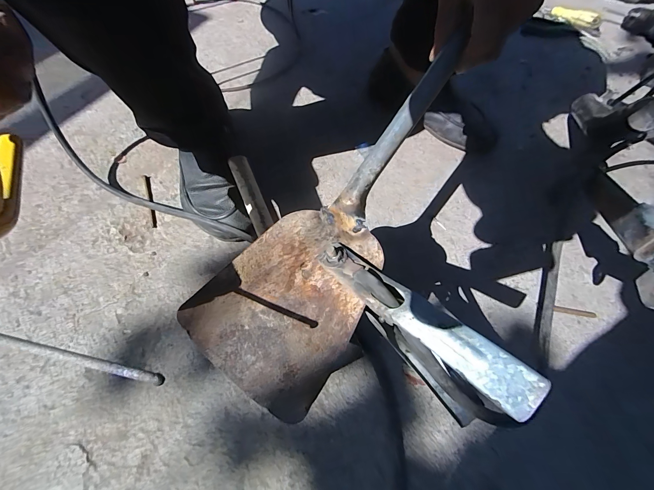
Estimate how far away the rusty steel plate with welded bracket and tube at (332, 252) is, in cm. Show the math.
Edges: (176, 318), (465, 30)
Real size ≈ 32.6 cm
Size in the image = √((465 − 176)² + (318 − 30)²) = 408 px
Focal length ≈ 290 px
Depth = focal length × real size / size in the image = 290 × 32.6 / 408 = 23.2 cm
